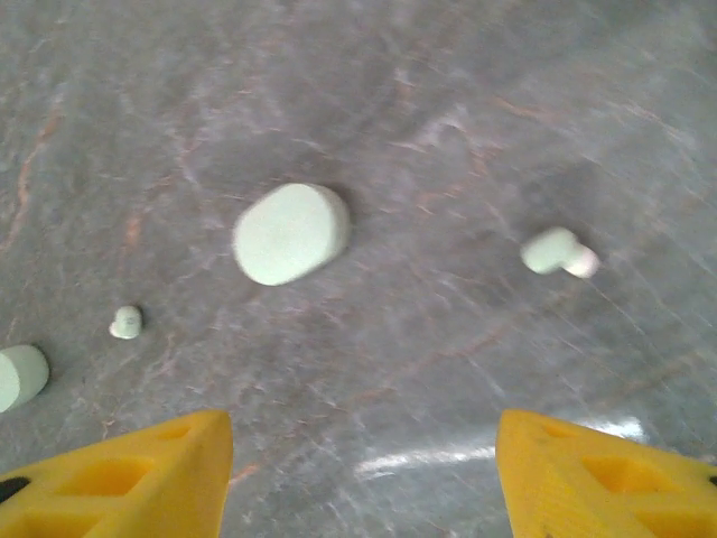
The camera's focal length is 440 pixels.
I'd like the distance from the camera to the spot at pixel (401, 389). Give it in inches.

Its depth is about 8.8 in.

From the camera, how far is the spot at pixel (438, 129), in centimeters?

That's 19.6 cm.

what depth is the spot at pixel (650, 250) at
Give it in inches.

Depth: 6.7 in.

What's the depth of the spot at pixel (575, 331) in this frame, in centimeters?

Around 18.6 cm.

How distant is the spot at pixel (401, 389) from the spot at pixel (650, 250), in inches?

5.0 in

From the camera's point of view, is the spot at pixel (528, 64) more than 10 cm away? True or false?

true

